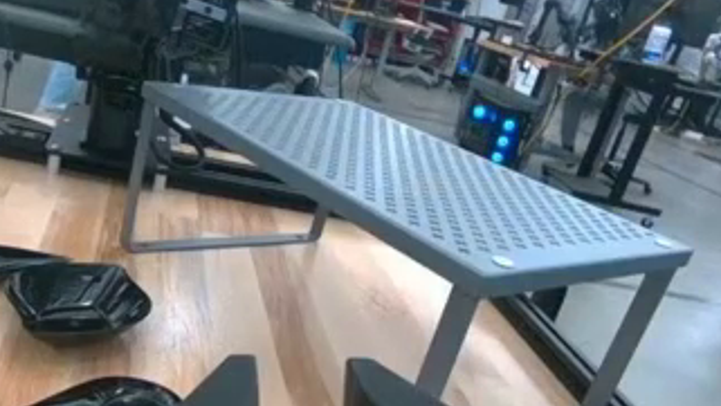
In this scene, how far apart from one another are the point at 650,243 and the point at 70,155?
51.5 centimetres

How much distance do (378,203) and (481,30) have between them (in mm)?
4796

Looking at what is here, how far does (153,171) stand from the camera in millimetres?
732

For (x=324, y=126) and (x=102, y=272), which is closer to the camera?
(x=102, y=272)

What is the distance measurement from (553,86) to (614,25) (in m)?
0.475

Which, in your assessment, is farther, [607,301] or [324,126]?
[607,301]

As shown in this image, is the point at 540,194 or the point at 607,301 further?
the point at 607,301

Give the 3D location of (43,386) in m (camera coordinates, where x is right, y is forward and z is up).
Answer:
(-0.171, 0.368, -0.100)

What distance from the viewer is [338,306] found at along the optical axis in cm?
58.5

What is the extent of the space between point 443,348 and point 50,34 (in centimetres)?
113.3

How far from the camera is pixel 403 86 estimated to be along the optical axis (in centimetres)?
506.3

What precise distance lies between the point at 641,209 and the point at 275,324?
4.788m

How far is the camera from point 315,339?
519 mm

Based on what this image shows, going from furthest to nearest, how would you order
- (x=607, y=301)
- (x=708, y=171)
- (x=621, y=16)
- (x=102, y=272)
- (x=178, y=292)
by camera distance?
1. (x=708, y=171)
2. (x=621, y=16)
3. (x=607, y=301)
4. (x=178, y=292)
5. (x=102, y=272)

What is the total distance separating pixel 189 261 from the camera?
1.901 ft

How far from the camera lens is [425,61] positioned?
195.67 inches

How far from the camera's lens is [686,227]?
5359 mm

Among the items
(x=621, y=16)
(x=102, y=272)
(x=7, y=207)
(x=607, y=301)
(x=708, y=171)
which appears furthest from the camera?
(x=708, y=171)

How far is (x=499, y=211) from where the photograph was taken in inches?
17.46

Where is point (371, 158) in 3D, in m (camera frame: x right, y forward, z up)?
(0.005, 0.492, 0.029)

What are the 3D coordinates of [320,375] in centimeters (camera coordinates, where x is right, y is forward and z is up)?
(-2.7, 47.2, -11.3)

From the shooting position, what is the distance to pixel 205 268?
1.885ft

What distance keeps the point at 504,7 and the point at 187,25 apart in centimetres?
472.1
